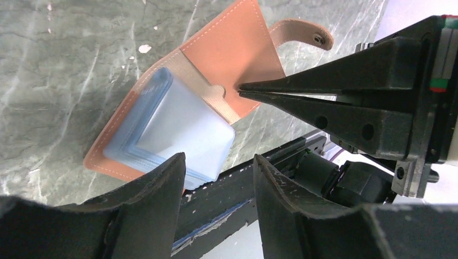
How far the fingers are from the card holder @ (x=226, y=58)?
A. 13.7 cm B. 7.4 cm
Answer:
B
